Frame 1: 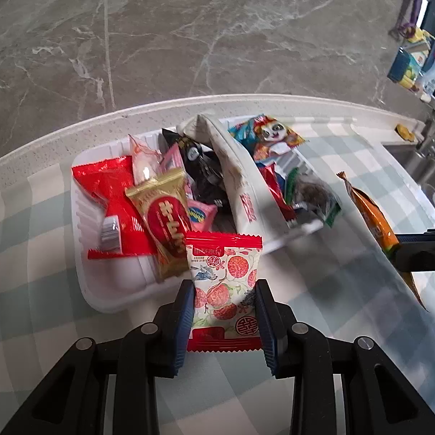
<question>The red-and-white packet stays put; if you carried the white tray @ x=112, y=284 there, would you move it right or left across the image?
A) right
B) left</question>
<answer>A)</answer>
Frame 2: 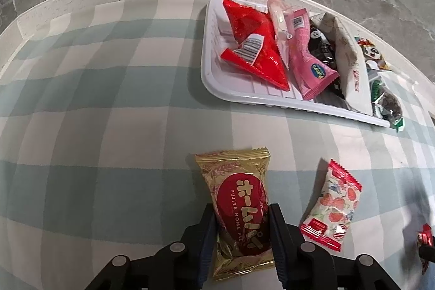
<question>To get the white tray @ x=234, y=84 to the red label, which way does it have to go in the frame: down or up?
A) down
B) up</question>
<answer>A)</answer>
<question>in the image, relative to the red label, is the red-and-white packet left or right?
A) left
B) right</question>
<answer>B)</answer>
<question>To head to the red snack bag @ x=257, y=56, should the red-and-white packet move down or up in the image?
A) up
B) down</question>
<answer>A)</answer>
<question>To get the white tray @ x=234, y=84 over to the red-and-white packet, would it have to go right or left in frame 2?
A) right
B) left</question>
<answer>A)</answer>
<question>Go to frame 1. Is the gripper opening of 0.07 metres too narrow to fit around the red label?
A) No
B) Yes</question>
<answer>A)</answer>
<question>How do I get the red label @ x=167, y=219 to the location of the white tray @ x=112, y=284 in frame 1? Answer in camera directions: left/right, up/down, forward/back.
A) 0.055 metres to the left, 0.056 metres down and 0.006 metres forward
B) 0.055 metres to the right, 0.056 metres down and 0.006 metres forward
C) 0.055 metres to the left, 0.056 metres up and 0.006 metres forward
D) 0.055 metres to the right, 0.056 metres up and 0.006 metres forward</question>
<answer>A)</answer>
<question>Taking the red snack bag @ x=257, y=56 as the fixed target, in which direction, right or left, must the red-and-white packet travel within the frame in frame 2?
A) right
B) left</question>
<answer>B)</answer>
